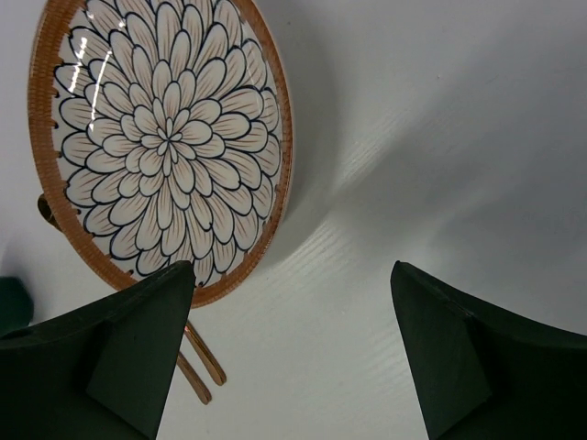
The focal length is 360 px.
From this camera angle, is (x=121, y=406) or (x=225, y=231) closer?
(x=121, y=406)

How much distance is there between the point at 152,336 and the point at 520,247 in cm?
15.4

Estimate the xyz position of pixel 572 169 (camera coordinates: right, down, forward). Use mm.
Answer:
(115, -20, 146)

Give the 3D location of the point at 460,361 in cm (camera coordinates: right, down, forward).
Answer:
(4.1, 3.4, 8.6)

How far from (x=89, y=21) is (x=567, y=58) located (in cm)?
25.4

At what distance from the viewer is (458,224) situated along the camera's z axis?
0.556 feet

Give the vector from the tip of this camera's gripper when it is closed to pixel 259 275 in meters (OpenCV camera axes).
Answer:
(-0.020, 0.015, 0.079)

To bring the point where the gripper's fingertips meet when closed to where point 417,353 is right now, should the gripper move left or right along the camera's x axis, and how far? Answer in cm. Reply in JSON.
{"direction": "right", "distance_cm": 4.1}

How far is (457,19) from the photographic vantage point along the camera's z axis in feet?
0.505

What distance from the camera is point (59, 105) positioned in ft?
0.807

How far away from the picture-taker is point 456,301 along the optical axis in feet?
0.316

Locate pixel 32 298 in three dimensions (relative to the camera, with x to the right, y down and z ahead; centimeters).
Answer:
(-26.5, 8.2, 36.8)

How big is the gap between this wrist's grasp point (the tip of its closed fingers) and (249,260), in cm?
4.3

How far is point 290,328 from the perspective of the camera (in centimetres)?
22.5

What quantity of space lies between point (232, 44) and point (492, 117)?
133mm

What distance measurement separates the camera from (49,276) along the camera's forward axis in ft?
1.129

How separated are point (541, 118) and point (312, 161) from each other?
0.343 ft

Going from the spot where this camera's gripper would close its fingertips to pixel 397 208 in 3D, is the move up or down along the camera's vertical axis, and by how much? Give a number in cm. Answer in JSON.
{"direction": "up", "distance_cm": 2.6}

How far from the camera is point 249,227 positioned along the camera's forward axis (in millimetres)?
201

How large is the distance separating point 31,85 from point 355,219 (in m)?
0.228

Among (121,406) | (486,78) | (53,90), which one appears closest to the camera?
(121,406)

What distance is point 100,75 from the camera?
9.42 inches

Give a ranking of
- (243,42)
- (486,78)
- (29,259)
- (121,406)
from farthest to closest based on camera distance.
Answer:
(29,259), (243,42), (486,78), (121,406)

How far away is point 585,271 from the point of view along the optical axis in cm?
14.9

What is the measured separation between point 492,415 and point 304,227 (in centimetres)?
14.3

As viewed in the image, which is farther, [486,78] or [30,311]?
[30,311]

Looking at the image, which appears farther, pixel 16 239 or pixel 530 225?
pixel 16 239
